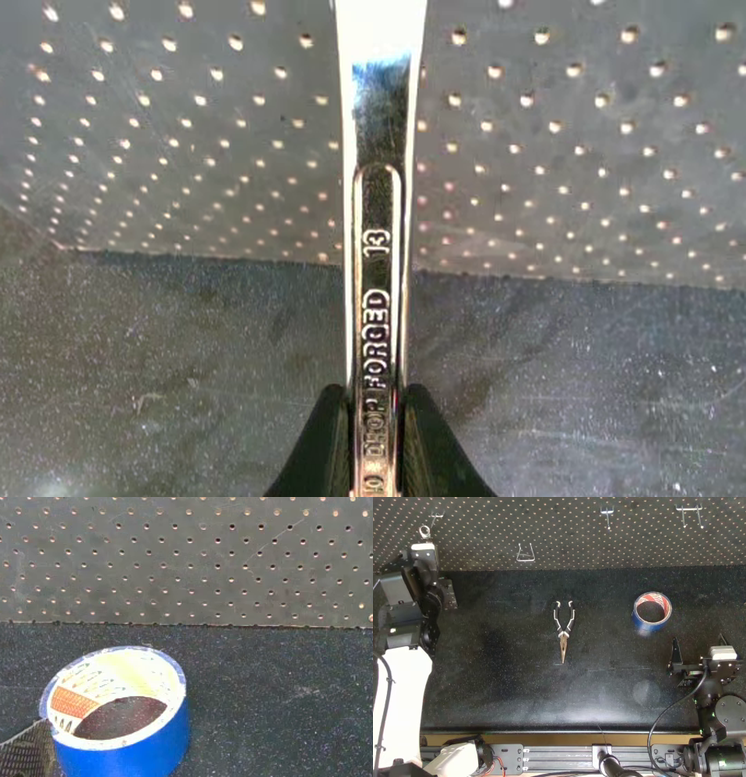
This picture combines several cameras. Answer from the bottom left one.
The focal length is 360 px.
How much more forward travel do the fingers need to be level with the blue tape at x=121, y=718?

0.127 m along the approach axis.

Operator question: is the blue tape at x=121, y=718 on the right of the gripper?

No.

